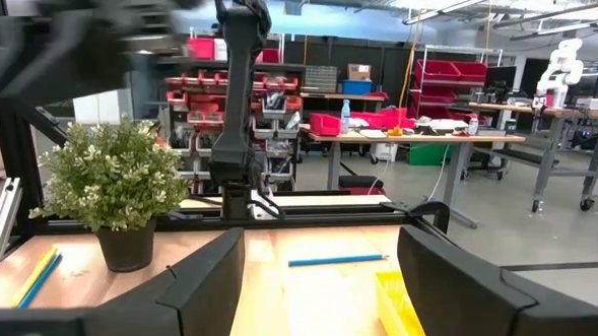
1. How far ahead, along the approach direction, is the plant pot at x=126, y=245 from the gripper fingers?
~11.9 inches
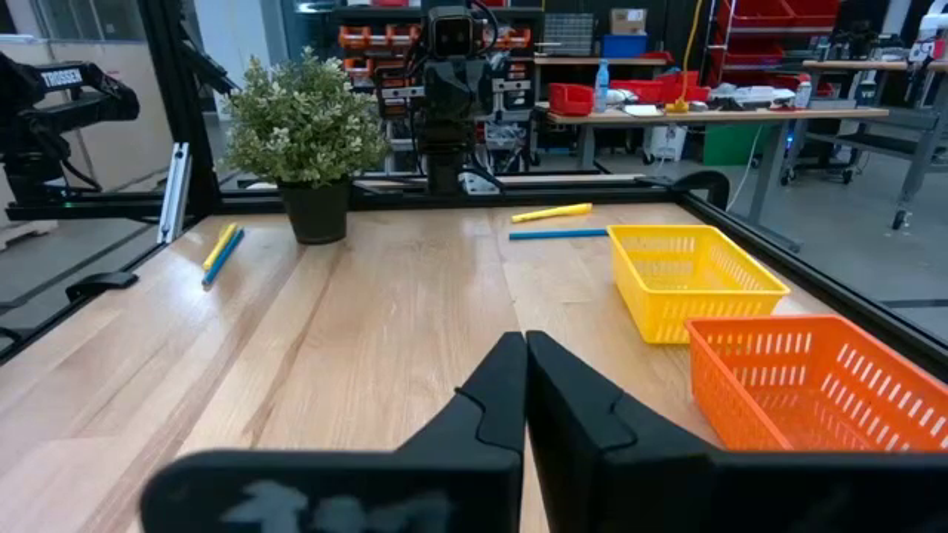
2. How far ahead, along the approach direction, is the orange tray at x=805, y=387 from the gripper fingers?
~7.4 inches
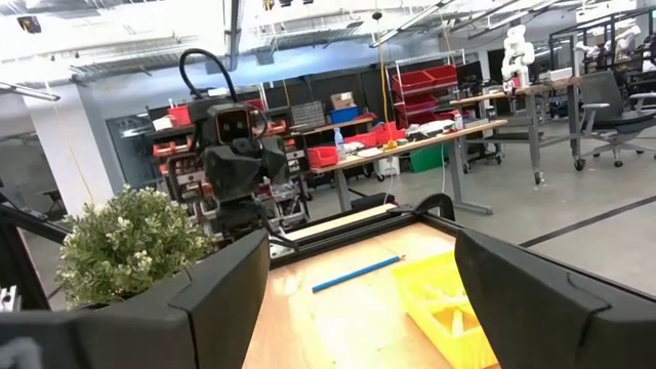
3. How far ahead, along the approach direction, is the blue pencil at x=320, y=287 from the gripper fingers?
~13.6 inches
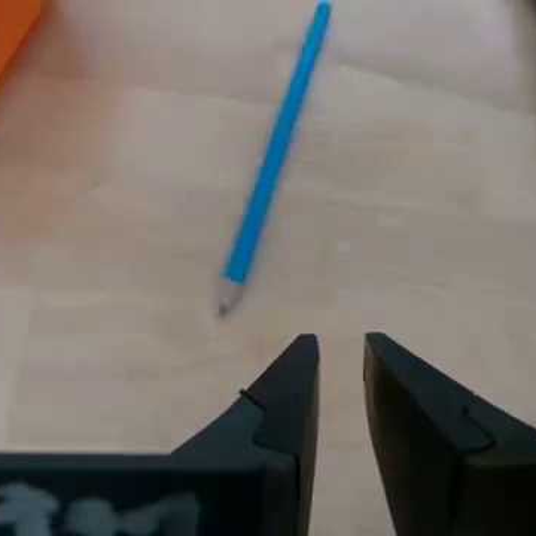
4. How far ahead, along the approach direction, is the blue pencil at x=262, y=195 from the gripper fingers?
~3.9 inches
